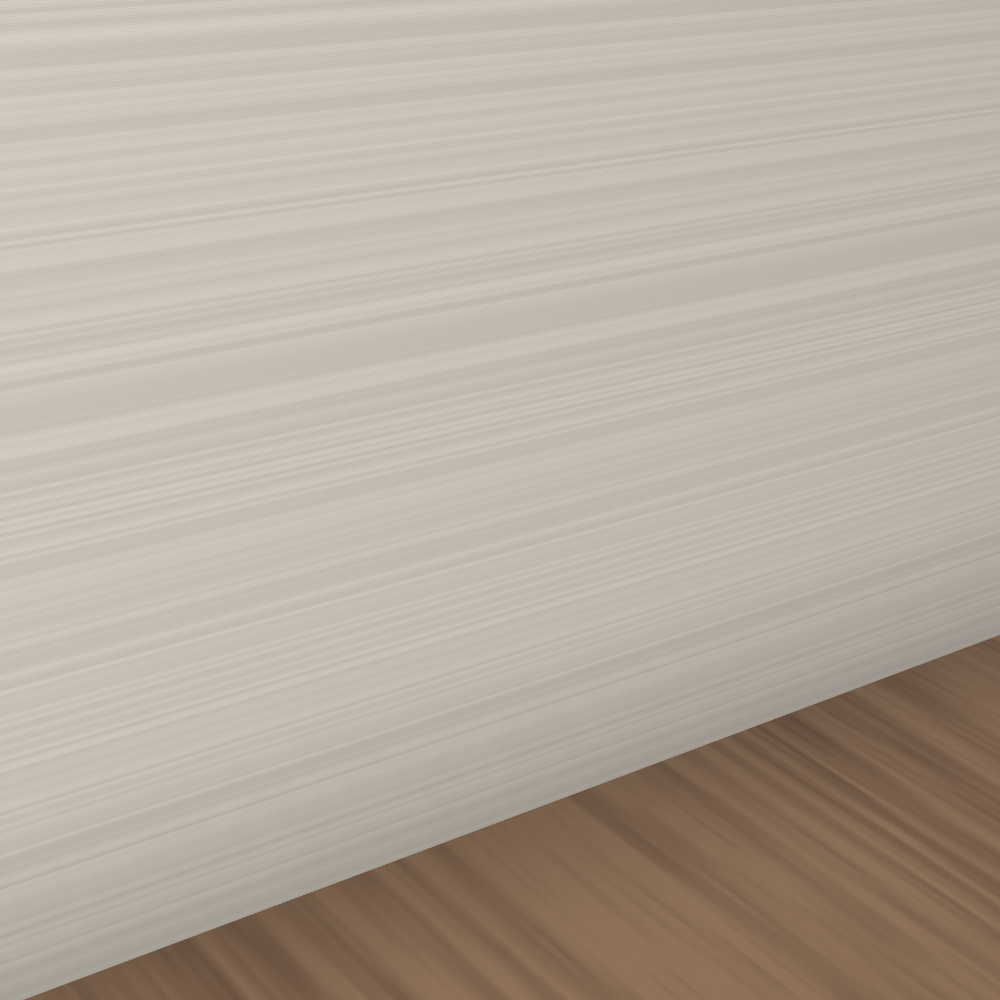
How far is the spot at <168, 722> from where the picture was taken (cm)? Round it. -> 28
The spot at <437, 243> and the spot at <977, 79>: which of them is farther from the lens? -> spot at <977, 79>
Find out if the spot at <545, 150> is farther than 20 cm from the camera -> Yes
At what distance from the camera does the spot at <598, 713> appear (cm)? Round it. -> 34
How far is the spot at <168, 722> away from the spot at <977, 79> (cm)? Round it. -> 18
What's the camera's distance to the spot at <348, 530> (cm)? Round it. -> 29
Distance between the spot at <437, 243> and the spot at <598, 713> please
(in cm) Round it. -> 9
